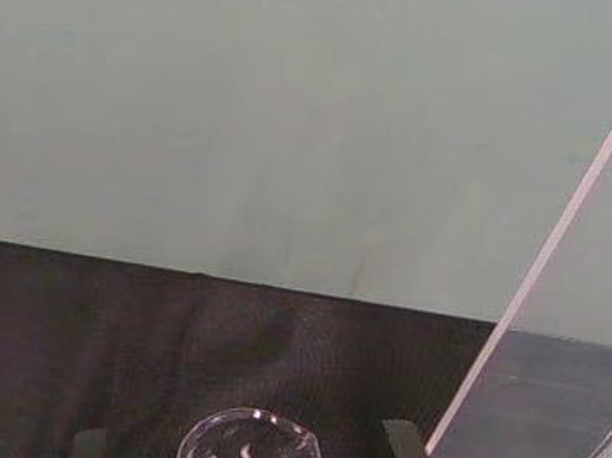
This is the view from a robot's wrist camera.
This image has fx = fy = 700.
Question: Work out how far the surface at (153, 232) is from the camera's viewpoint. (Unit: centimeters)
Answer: It's about 78 cm away.

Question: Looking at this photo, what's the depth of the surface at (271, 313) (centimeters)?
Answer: 28 cm or so.

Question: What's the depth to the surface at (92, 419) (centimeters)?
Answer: 23 cm, roughly.

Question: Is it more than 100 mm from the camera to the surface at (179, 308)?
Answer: yes

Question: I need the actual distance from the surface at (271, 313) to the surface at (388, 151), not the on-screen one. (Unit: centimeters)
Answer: roughly 44 cm

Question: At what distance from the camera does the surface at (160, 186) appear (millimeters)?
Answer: It's roughly 735 mm from the lens.

